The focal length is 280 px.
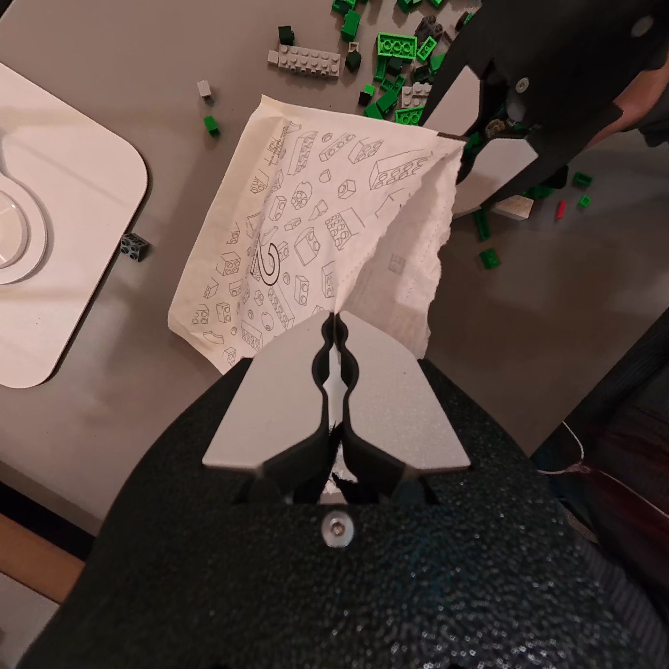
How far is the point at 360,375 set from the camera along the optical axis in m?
0.089

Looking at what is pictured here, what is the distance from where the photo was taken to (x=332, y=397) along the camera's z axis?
14.6cm

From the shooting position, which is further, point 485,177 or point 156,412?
point 156,412

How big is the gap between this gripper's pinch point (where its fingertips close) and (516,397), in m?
0.238

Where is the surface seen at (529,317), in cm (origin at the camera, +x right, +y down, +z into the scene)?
(18.7, -1.7, 27.0)

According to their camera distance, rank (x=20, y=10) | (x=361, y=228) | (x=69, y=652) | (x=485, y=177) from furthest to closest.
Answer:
(x=20, y=10) → (x=485, y=177) → (x=361, y=228) → (x=69, y=652)

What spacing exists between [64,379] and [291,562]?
0.302 m

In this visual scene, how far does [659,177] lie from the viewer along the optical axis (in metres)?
0.260

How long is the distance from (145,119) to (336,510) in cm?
30.4

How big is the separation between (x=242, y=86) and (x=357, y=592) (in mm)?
309

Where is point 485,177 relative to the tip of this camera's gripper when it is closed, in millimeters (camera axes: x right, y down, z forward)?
(98, -93, 39)

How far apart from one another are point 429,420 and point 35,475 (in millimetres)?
359

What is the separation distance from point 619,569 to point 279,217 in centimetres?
33.9

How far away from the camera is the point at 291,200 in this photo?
0.555 feet

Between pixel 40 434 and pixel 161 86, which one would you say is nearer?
pixel 161 86

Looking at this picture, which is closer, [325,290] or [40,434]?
[325,290]

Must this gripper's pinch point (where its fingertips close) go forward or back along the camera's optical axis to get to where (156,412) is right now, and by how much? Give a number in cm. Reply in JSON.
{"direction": "forward", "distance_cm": 11.0}

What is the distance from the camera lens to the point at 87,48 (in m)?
0.213

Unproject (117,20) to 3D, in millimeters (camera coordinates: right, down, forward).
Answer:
(-163, -237, 212)

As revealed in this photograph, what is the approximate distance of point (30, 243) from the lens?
0.726 ft

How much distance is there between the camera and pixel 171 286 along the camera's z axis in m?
0.241

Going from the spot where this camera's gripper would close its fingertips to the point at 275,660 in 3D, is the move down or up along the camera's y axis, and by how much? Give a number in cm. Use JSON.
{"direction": "down", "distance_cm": 5.2}

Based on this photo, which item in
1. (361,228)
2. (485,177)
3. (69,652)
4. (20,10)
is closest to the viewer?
(69,652)

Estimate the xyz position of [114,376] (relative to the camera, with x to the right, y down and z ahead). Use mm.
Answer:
(-194, 37, 247)

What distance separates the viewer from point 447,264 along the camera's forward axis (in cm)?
25.7

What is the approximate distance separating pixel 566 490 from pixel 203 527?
0.356 meters

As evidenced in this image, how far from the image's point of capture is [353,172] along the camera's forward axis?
0.145m
